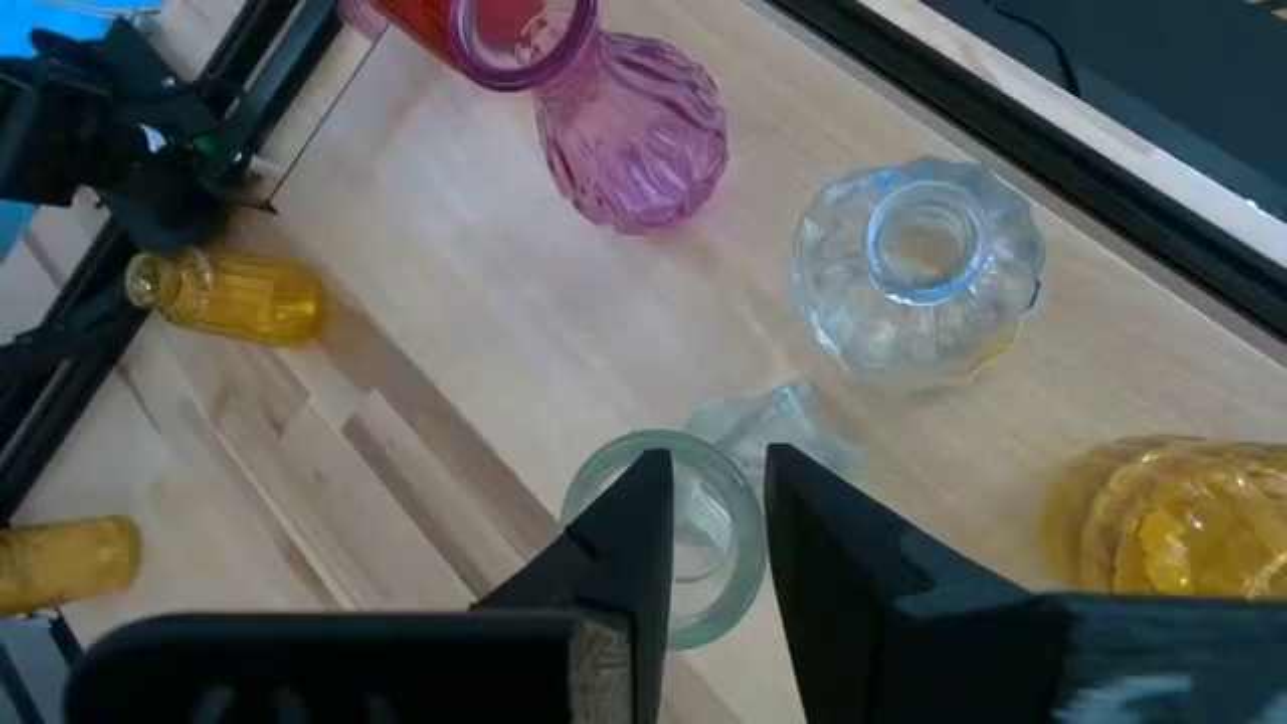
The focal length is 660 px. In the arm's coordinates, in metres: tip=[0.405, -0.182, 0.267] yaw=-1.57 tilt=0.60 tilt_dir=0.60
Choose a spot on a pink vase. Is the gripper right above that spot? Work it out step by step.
Pink vase: at (632, 127)
Spot straight below the gripper: (818, 458)
Error right in the image ≈ -0.041 m
Error up in the image ≈ 0.096 m
Image right, in the arm's axes = (cos(yaw), sin(yaw)) = (cos(-1.57), sin(-1.57)) = (0.001, -1.000)
Image up, in the arm's axes = (-sin(yaw), cos(yaw)) = (1.000, 0.001)
Move = error right × image right + error up × image up = -0.041 × (0.001, -1.000) + 0.096 × (1.000, 0.001) = (0.096, 0.041) m
New position = tip + move = (0.405, -0.182) + (0.096, 0.041) = (0.501, -0.141) m
Length of the move = √(0.096² + 0.041²) = 0.104 m
Lined up (within 0.02 m)? 0.104 ≥ 0.02, so no
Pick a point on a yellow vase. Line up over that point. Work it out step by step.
Yellow vase: at (226, 292)
Spot straight below the gripper: (818, 458)
Error right in the image ≈ -0.378 m
Error up in the image ≈ 0.100 m
Image right, in the arm's axes = (cos(yaw), sin(yaw)) = (cos(-1.57), sin(-1.57)) = (0.001, -1.000)
Image up, in the arm's axes = (-sin(yaw), cos(yaw)) = (1.000, 0.001)
Move = error right × image right + error up × image up = -0.378 × (0.001, -1.000) + 0.100 × (1.000, 0.001) = (0.100, 0.378) m
New position = tip + move = (0.405, -0.182) + (0.100, 0.378) = (0.505, 0.196) m
Length of the move = √(0.100² + 0.378²) = 0.391 m
Lined up to begin with (within 0.02 m)? 0.391 ≥ 0.02, so no
